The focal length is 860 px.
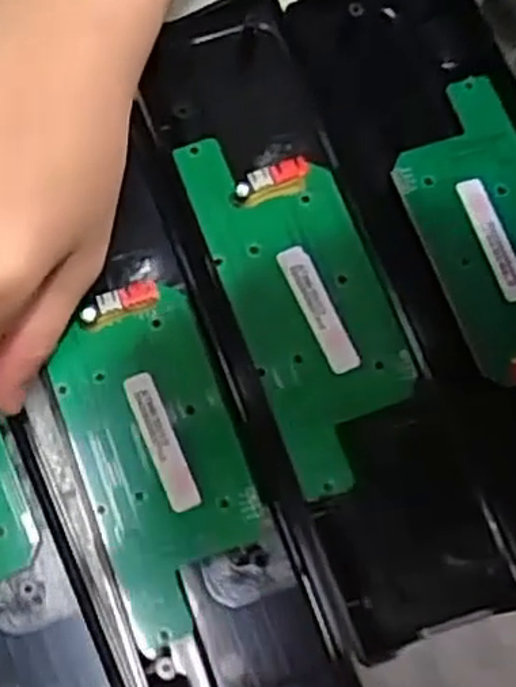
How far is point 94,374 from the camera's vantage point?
30.0 centimetres

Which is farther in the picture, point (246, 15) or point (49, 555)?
point (246, 15)

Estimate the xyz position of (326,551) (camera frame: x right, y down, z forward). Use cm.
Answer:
(2.2, 6.9, 29.3)

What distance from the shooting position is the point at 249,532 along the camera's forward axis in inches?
11.66

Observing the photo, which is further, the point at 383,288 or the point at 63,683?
the point at 383,288

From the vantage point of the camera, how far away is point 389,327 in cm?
31.6

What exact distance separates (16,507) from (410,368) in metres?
0.145

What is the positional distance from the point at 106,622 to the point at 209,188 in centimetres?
15.9

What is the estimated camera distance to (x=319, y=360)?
1.017 feet

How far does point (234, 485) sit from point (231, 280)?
74 mm

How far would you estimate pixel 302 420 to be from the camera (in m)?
0.305

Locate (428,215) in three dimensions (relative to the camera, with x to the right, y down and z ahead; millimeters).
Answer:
(62, -48, 328)

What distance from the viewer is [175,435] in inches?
11.76

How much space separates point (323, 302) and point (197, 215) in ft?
0.185

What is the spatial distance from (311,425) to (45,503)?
9.6cm

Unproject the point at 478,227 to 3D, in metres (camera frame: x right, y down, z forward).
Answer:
(0.081, -0.043, 0.330)

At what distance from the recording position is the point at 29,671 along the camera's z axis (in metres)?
0.280

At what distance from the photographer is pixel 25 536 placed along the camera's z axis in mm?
284

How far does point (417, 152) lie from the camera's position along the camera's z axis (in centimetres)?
33.3

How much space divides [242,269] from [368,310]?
0.048 metres

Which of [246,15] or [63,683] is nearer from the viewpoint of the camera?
[63,683]
